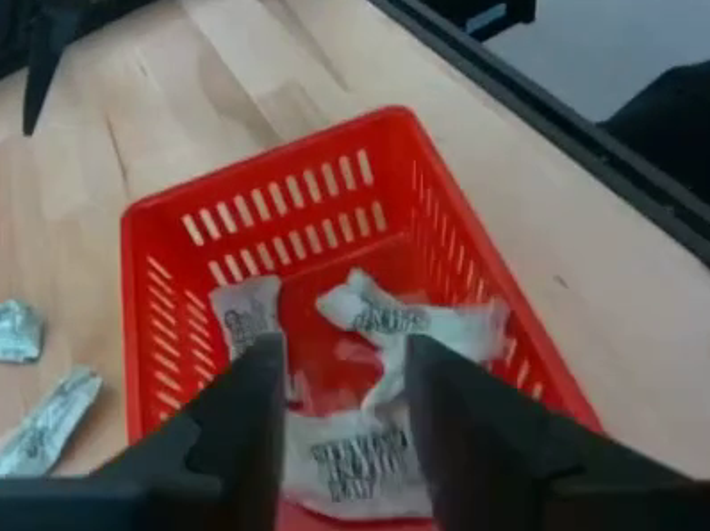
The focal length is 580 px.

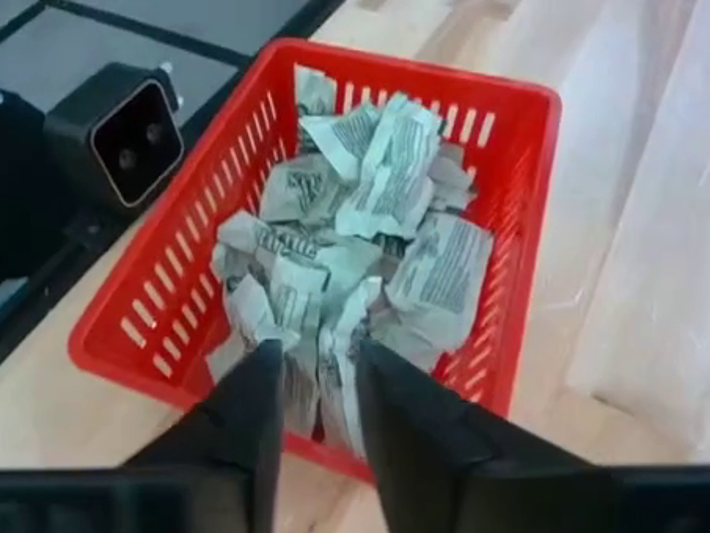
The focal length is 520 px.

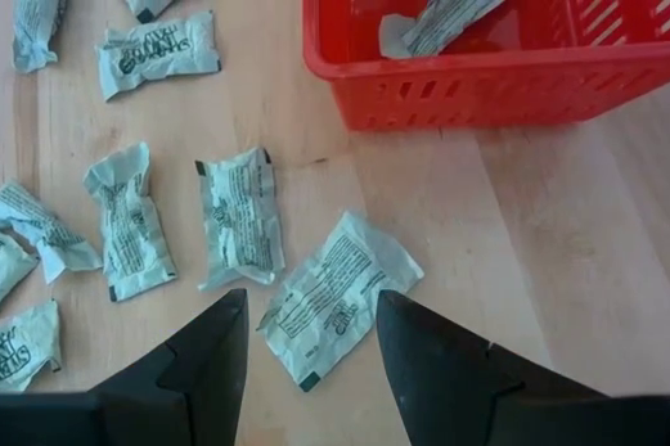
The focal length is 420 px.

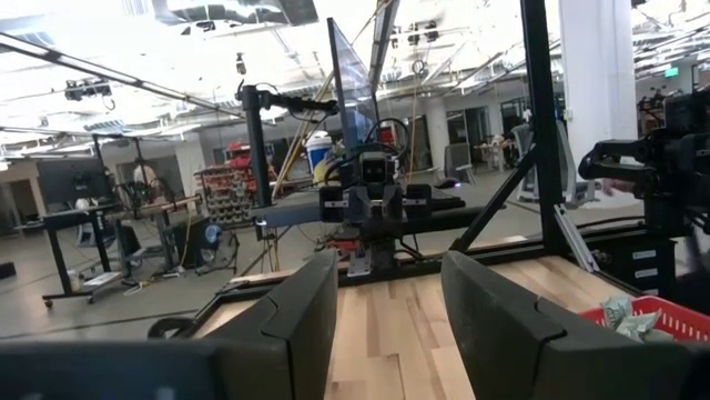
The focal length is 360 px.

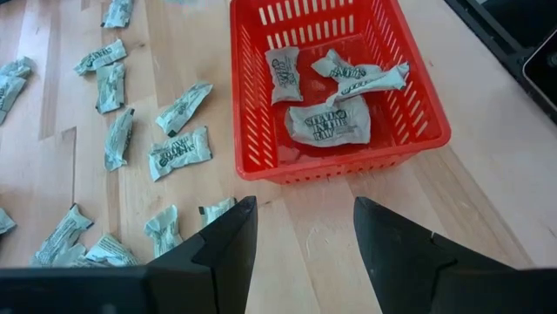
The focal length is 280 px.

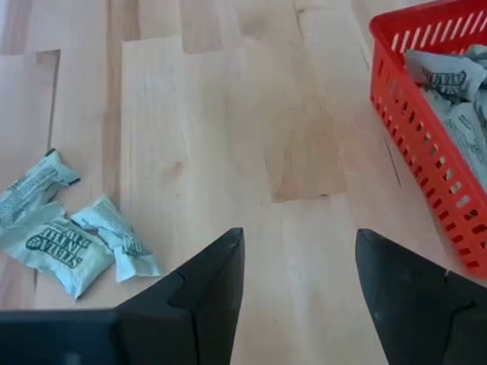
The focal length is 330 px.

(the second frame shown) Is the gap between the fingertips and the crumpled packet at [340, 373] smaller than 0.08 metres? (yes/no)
yes

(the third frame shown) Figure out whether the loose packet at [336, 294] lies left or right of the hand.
right

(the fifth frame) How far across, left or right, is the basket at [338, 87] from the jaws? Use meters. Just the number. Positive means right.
0.032

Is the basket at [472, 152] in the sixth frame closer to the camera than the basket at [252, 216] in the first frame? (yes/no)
yes

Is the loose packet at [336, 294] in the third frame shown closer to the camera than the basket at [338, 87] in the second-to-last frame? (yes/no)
yes

